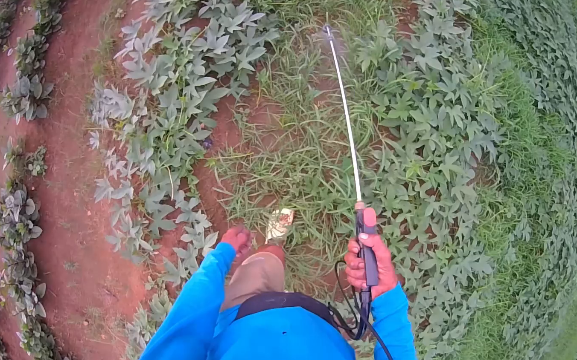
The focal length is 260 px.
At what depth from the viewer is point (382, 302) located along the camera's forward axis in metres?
0.405

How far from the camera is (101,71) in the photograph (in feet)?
4.107

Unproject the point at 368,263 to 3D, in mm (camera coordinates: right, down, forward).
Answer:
(136, 138, 411)

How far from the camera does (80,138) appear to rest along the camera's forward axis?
1.245 metres

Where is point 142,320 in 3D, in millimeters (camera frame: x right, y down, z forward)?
(-705, 643, 971)

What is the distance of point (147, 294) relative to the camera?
3.777 feet

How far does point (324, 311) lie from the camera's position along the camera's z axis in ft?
1.769

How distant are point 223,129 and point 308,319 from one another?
3.307ft

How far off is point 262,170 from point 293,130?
0.234 m

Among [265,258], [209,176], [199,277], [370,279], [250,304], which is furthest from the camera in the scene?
[209,176]

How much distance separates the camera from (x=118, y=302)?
127.4 cm

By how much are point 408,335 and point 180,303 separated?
0.427m

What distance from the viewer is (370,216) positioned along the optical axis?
0.431 meters

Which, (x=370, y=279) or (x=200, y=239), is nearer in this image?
(x=370, y=279)

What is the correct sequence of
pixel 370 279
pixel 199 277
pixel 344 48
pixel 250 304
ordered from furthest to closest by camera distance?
pixel 344 48 > pixel 250 304 > pixel 199 277 > pixel 370 279

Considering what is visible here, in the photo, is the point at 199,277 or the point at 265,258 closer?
the point at 199,277

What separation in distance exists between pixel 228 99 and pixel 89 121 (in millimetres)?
945

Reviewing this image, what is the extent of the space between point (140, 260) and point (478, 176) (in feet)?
6.434

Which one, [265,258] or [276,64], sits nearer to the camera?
[265,258]

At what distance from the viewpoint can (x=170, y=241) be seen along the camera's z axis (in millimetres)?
1176

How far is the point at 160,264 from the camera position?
1133 mm

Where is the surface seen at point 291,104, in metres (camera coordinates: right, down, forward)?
(0.017, -0.372, 1.243)

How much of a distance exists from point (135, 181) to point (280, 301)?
1092 mm
